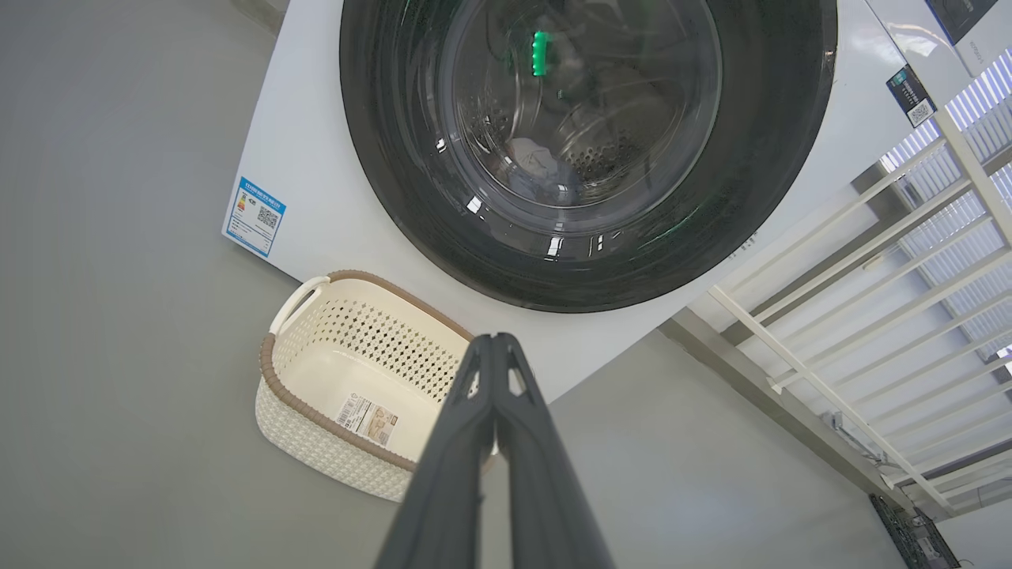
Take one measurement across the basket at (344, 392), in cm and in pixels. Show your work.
Actual size: about 23.8 cm
Endpoints: (312, 467), (391, 284)
Size in pixels = sqrt((391 - 312)^2 + (467 - 284)^2) = 199 px
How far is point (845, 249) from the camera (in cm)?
135.4
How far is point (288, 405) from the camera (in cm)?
35.8
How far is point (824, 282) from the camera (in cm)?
141.7
